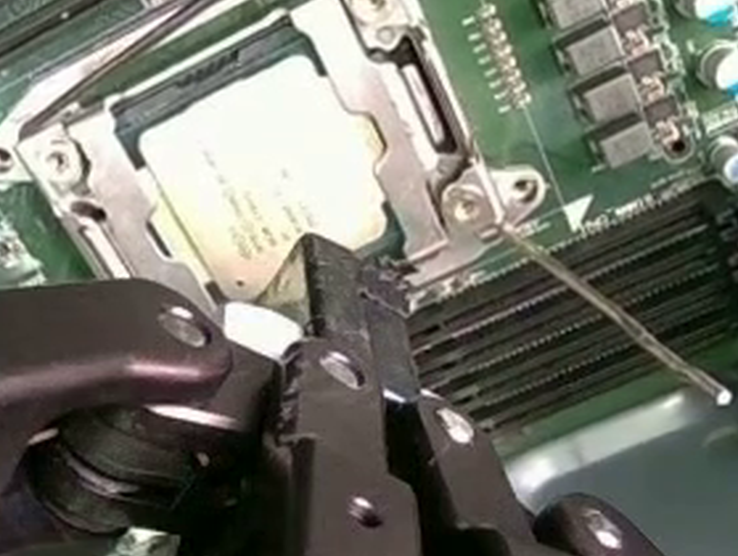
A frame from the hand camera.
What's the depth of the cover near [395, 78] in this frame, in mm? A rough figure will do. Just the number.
208
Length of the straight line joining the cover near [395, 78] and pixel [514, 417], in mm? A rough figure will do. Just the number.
87
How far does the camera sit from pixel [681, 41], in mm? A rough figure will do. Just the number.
218
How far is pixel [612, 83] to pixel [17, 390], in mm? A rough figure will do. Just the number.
153
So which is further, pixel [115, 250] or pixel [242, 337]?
pixel [115, 250]
